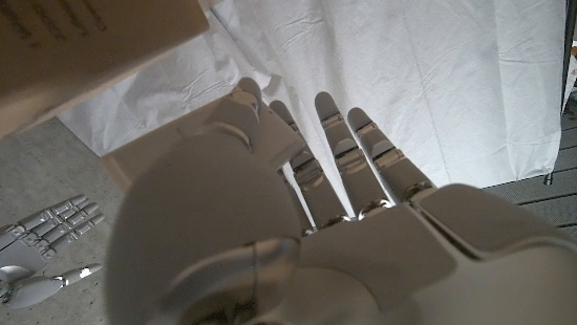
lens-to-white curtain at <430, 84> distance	67.8 centimetres
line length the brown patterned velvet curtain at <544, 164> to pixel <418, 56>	not visible
